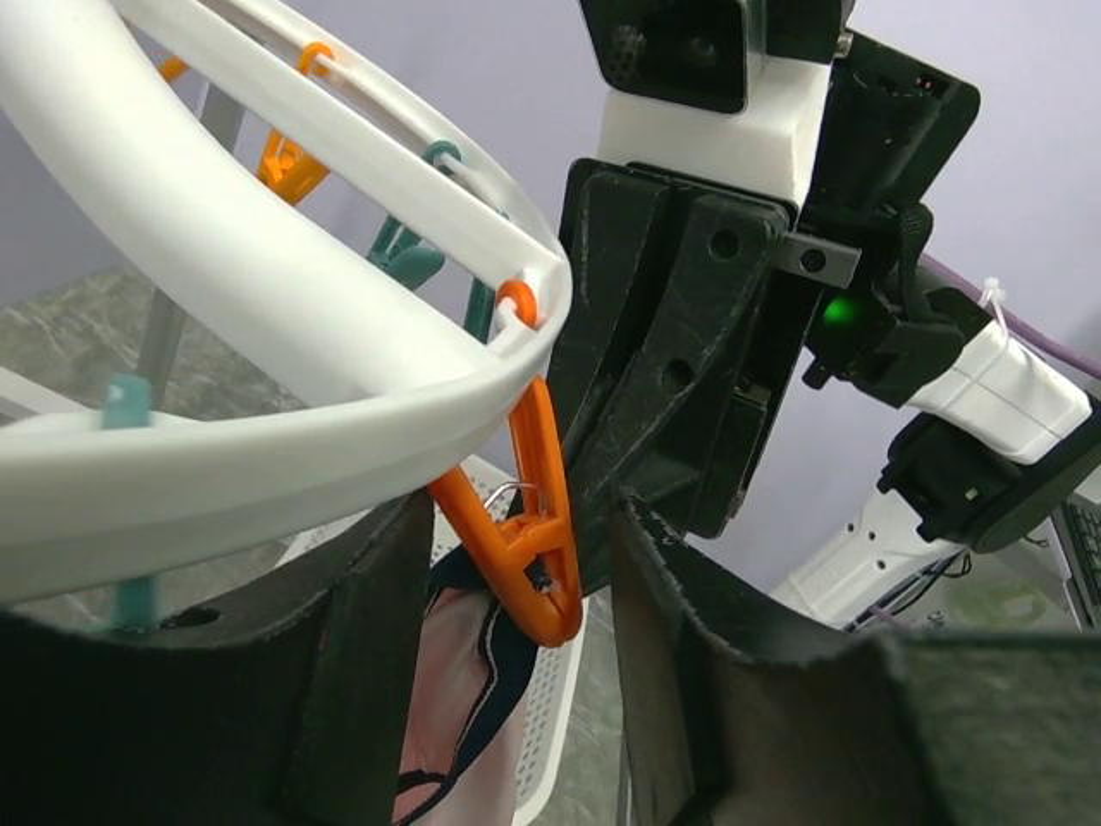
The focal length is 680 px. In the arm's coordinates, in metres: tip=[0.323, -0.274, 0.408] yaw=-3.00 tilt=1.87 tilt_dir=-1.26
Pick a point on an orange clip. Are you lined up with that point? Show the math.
Orange clip: pixel (537, 560)
Spot straight below the gripper: (521, 497)
Gap right in the picture ~ 0.010 m
Gap up in the picture ~ -0.005 m
Picture right, in the arm's axes = (cos(yaw), sin(yaw)) = (cos(-3.00), sin(-3.00)) = (-0.990, -0.141)
Picture up, in the arm's axes = (-sin(yaw), cos(yaw)) = (0.141, -0.990)
Move = gap right * picture right + gap up * picture up = 0.010 * (-0.990, -0.141) + (-0.005) * (0.141, -0.990) = (-0.011, 0.004) m
Goal = tip + move = (0.323, -0.274) + (-0.011, 0.004) = (0.312, -0.270) m
Distance to move = sqrt((-0.011)**2 + 0.004**2) = 0.012 m
Lined up (within 0.02 m)? 0.012 < 0.02, so yes
